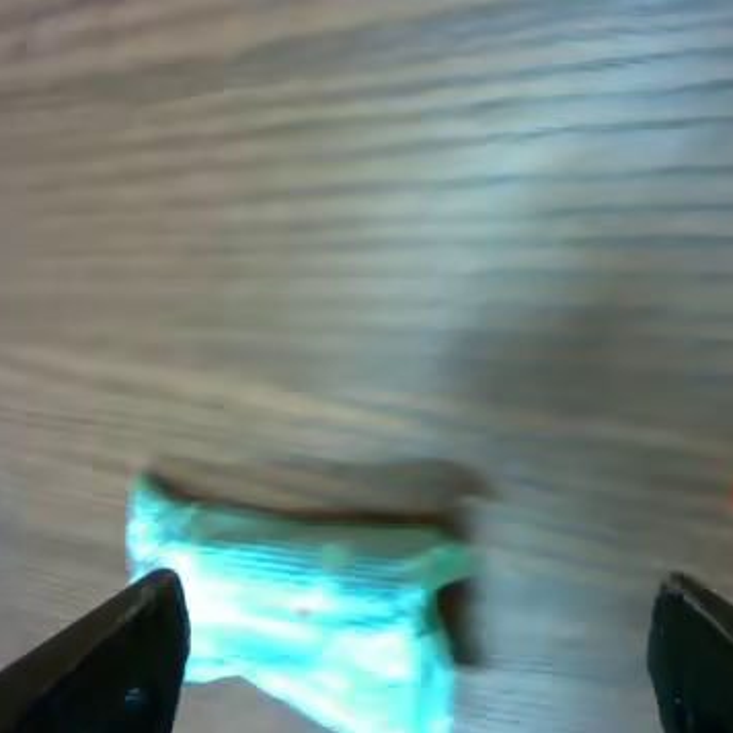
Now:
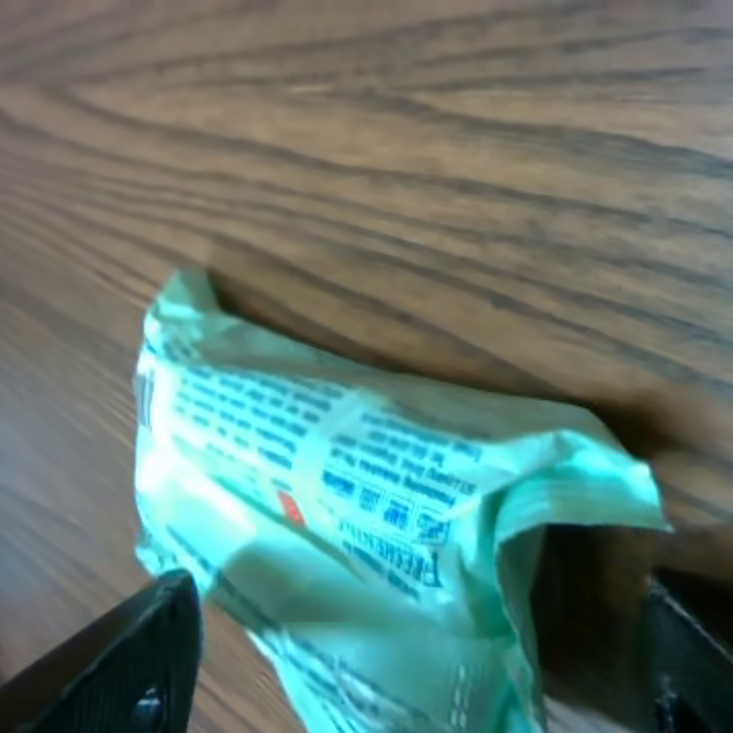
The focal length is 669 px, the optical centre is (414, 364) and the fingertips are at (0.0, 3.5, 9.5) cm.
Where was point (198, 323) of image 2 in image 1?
[171, 515]
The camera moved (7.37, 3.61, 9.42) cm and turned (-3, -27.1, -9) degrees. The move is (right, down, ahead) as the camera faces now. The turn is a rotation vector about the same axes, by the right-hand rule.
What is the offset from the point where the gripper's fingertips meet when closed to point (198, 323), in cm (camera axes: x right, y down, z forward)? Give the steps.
Same point in image 1: (171, 515)
Lens distortion: small
Without the rotation = (171, 515) rotated by (3, 27.1, 9) degrees = (481, 457)
Parallax in x = 481 - 198 = 283 px
Pixels from centre = 481 - 414 = 67 px
Depth = (focal length * move right - pixels from centre * move ahead) / parallax = (669 * 7.37 - 67 * 9.42) / 283 = (4930.53 - 631.14) / 283 = 4299.39 / 283 = 15.2 cm
Right of the camera = (x - centre x) * depth / focal length = (198 - 414) * 15.2 / 669 = -4.9 cm
Down from the camera = (y - centre y) * depth / focal length = (323 - 364) * 15.2 / 669 = -0.9 cm
Offset = (right, down, depth) - fingertips = (-4.9, -0.9, 15.2) - (0.0, 3.5, 9.5) = (-4.9, -4.4, 5.7) cm
Between the fingers? no
